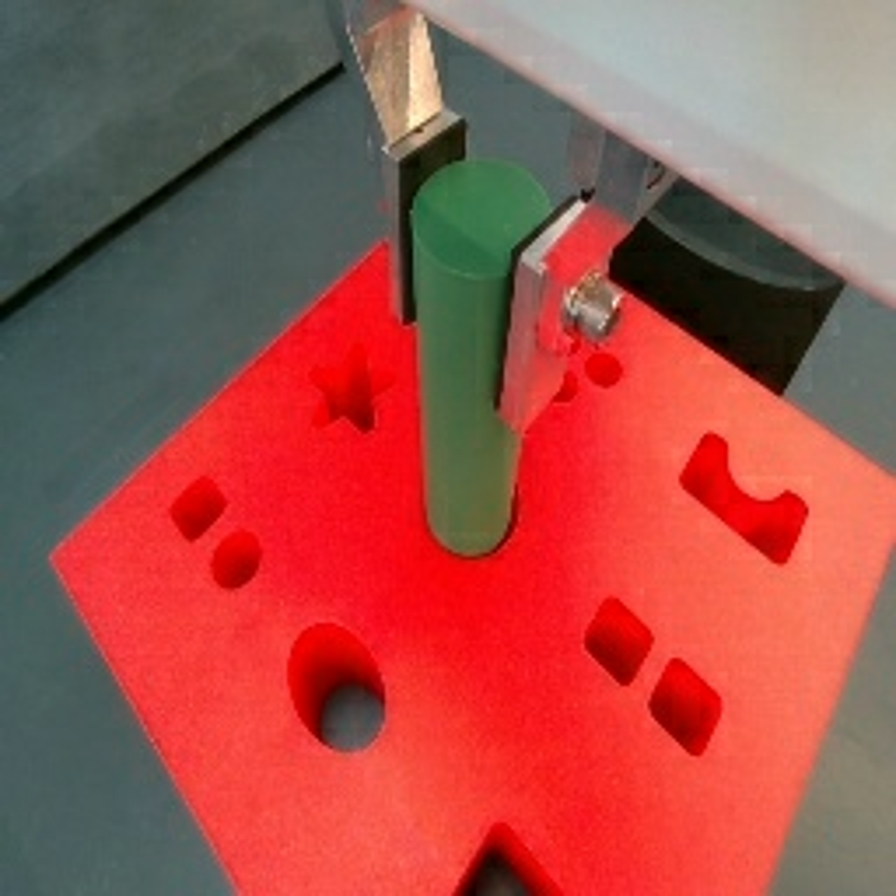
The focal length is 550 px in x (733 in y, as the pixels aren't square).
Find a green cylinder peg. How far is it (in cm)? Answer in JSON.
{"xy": [460, 351], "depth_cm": 13.0}
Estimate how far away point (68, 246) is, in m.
0.339
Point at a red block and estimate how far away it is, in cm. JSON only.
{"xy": [246, 614], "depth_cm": 18.8}
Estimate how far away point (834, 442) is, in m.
0.211
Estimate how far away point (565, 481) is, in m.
0.207
